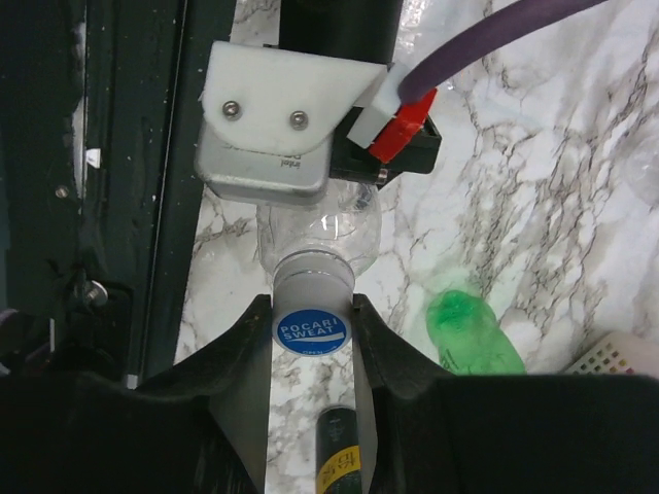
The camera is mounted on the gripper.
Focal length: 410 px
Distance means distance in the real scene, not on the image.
**Please give distance of point x=177, y=205 from point x=119, y=253. Reply in plain English.**
I'd say 7.3cm.

**Please compute the straight-line distance between point x=413, y=39 and point x=185, y=346. Reply in plain English.**
Roughly 34.9cm in a straight line.

**What depth does the camera see point x=472, y=180 at? Reply in plain English.**
It's 33.7cm away.

**Depth estimate for point x=413, y=39, please. Reply in plain English.**
I'd say 29.1cm.

**need distance point x=296, y=169 to point x=472, y=180
Reply in plain English.**
My estimate is 25.4cm.

